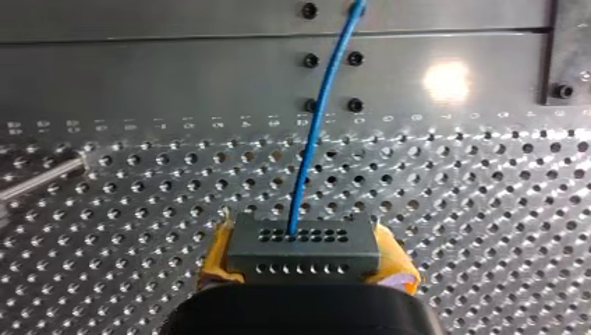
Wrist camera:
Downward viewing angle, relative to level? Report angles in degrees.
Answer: ~76 degrees
